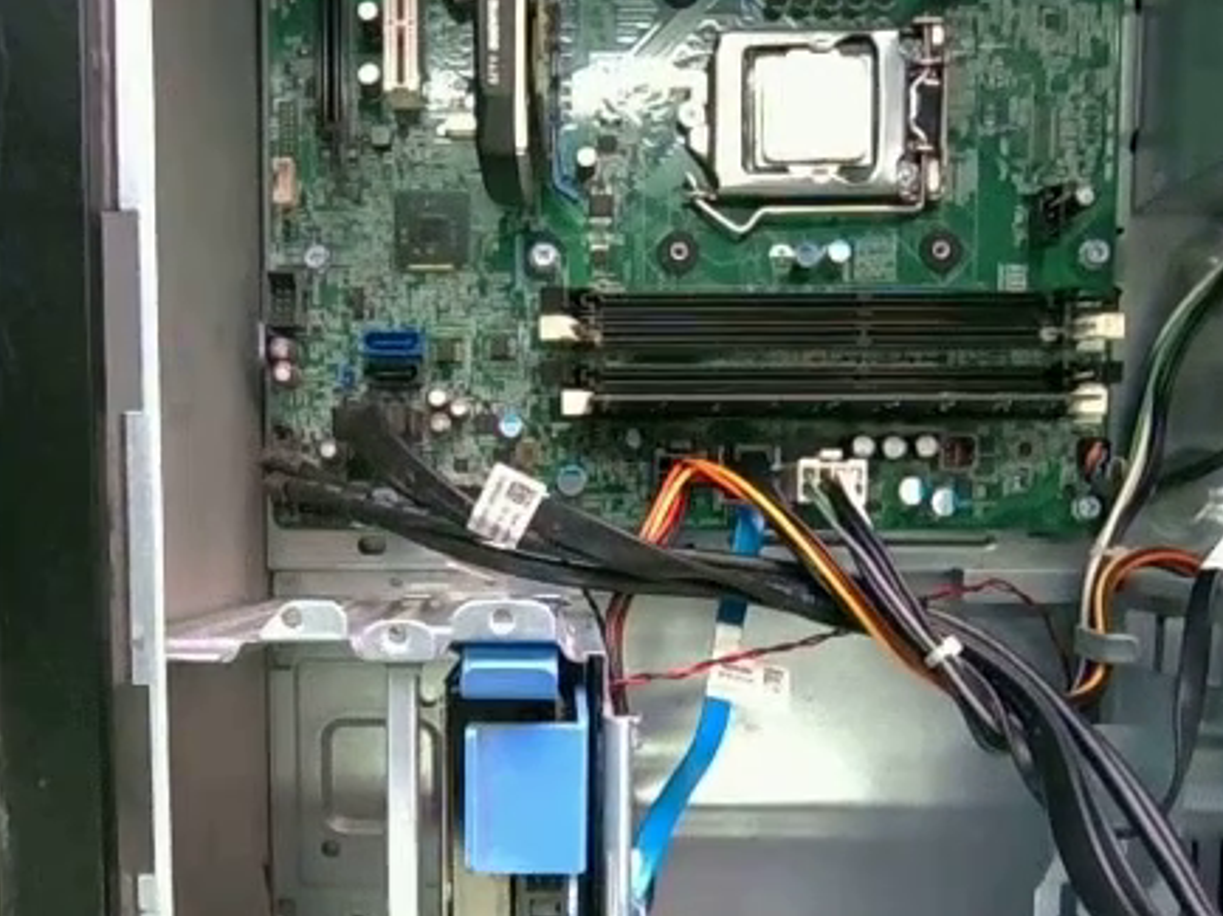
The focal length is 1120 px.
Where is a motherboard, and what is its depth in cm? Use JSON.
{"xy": [638, 193], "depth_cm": 32.0}
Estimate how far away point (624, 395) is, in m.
0.301
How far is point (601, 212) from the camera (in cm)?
31.9
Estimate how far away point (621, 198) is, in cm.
32.0
